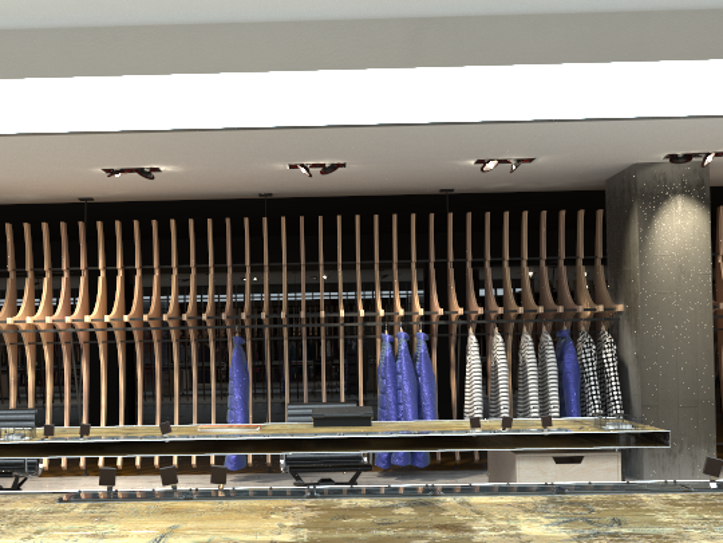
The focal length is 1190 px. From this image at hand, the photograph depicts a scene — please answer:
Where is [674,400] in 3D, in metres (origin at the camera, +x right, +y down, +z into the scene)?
(2.71, 1.12, 10.49)

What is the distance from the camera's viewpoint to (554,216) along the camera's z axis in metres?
16.3

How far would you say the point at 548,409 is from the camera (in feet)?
35.9

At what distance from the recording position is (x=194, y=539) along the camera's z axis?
3108 millimetres

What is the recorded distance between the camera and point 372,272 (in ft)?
61.1

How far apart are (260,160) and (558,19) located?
178 inches

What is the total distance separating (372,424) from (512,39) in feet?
8.86

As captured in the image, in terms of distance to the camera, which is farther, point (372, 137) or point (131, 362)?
point (131, 362)

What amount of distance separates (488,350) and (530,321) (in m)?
0.81

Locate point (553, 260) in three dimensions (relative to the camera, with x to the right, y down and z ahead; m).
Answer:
(2.98, -0.16, 18.73)

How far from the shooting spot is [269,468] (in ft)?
38.0

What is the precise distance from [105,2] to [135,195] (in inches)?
265

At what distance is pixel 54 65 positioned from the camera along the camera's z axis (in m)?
5.57

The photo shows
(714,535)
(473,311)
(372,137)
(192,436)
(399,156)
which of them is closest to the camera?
(714,535)

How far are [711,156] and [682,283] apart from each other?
1.12m

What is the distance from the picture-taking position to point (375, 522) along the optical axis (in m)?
3.38

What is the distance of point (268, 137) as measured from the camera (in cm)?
876

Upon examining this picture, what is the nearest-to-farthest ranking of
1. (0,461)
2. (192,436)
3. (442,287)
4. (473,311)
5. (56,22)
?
1. (56,22)
2. (192,436)
3. (0,461)
4. (473,311)
5. (442,287)

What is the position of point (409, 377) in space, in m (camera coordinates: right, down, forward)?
(0.42, 0.96, 10.72)

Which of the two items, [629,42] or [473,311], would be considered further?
[473,311]

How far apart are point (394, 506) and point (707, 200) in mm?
7601

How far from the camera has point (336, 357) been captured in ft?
60.8

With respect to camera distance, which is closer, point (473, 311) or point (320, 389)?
point (473, 311)
